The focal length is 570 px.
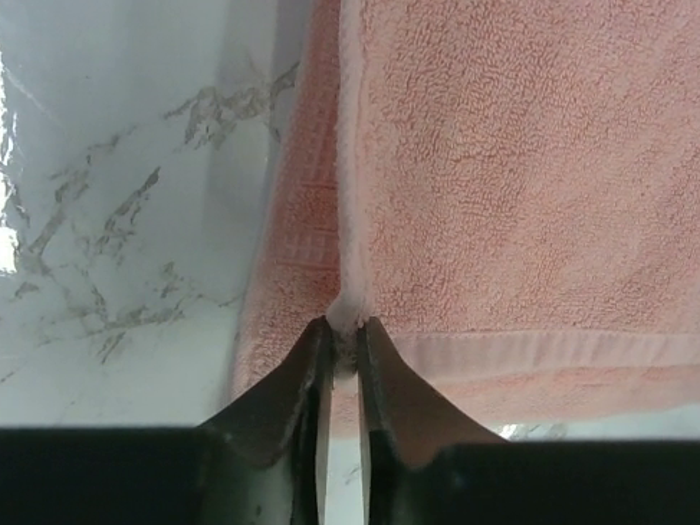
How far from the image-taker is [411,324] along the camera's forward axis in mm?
169

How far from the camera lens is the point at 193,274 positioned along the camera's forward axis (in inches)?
5.75

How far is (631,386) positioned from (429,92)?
0.518 ft

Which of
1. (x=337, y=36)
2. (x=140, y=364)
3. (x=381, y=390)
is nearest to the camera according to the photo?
(x=381, y=390)

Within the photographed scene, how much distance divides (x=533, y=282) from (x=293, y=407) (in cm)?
11.6

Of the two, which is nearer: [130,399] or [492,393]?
[130,399]

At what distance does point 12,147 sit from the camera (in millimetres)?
118

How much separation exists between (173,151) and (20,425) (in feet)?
0.273

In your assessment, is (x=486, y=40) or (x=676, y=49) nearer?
(x=486, y=40)

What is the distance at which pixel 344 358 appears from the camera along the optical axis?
147mm

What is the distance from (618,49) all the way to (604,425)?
0.521 feet

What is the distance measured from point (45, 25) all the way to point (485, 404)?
0.171 m

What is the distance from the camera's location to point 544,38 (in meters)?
0.146

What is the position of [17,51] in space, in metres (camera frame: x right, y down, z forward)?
(-0.067, -0.042, 0.112)

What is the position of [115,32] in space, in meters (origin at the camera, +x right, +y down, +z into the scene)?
(-0.049, -0.048, 0.116)

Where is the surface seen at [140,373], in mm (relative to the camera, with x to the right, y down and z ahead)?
(-57, 30, 153)

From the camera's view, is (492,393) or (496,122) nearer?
(496,122)

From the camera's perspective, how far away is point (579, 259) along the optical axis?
18.4cm

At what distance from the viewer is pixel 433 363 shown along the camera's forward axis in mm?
178

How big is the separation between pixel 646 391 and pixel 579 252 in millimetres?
93

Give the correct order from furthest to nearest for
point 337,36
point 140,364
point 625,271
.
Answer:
point 625,271 → point 140,364 → point 337,36

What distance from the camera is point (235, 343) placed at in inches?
6.30

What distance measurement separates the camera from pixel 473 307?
175 millimetres
